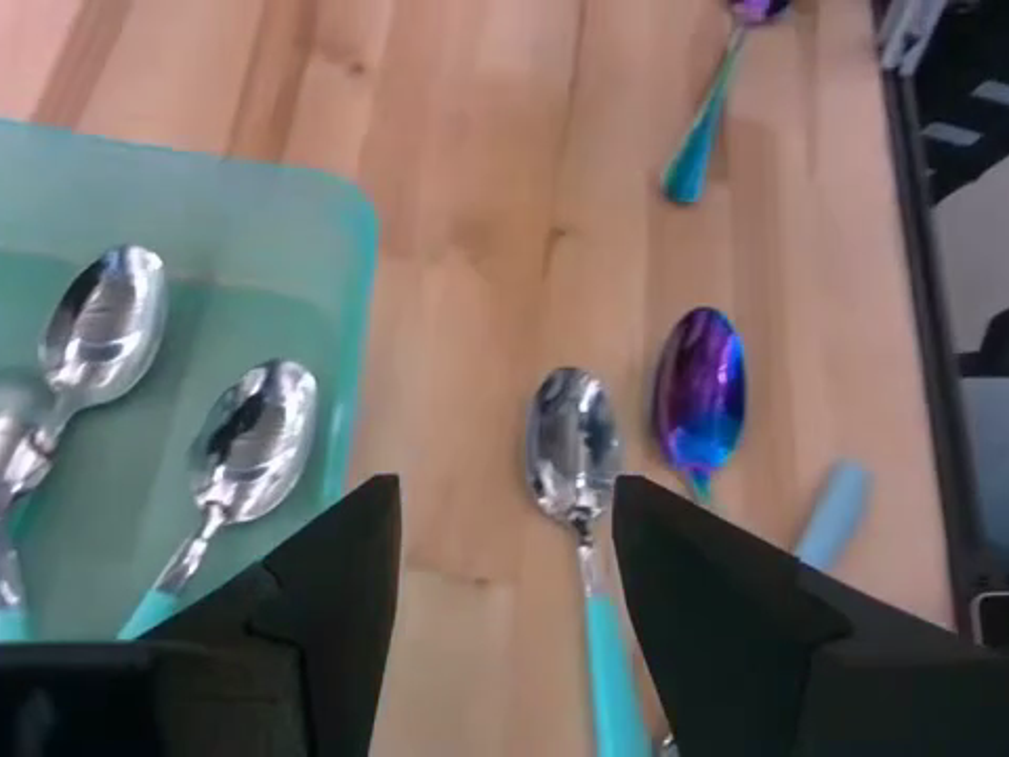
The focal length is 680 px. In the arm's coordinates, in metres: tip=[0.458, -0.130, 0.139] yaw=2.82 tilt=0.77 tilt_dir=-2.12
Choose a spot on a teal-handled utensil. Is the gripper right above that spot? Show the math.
Teal-handled utensil: pixel (574, 455)
Going straight down, the gripper lands at: (390, 593)
Offset right in the image ≈ 0.063 m
Offset up in the image ≈ 0.048 m
Image right, in the arm's axes = (cos(yaw), sin(yaw)) = (cos(2.82), sin(2.82)) = (-0.949, 0.316)
Image up, in the arm's axes = (-sin(yaw), cos(yaw)) = (-0.316, -0.949)
Move = offset right × image right + offset up × image up = 0.063 × (-0.949, 0.316) + 0.048 × (-0.316, -0.949) = (-0.075, -0.026) m
Goal = tip + move = (0.458, -0.130) + (-0.075, -0.026) = (0.383, -0.156) m
Length of the move = √((-0.075)² + (-0.026)²) = 0.079 m
Lined up (within 0.02 m)? 0.079 ≥ 0.02, so no
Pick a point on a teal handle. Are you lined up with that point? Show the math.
Teal handle: pixel (616, 713)
Going straight down, the gripper lands at: (390, 593)
Offset right in the image ≈ 0.077 m
Offset up in the image ≈ -0.039 m
Image right, in the arm's axes = (cos(yaw), sin(yaw)) = (cos(2.82), sin(2.82)) = (-0.949, 0.316)
Image up, in the arm's axes = (-sin(yaw), cos(yaw)) = (-0.316, -0.949)
Move = offset right × image right + offset up × image up = 0.077 × (-0.949, 0.316) + (-0.039) × (-0.316, -0.949) = (-0.061, 0.061) m
Goal = tip + move = (0.458, -0.130) + (-0.061, 0.061) = (0.397, -0.069) m
Length of the move = √((-0.061)² + 0.061²) = 0.086 m
Lined up (within 0.02 m)? 0.086 ≥ 0.02, so no
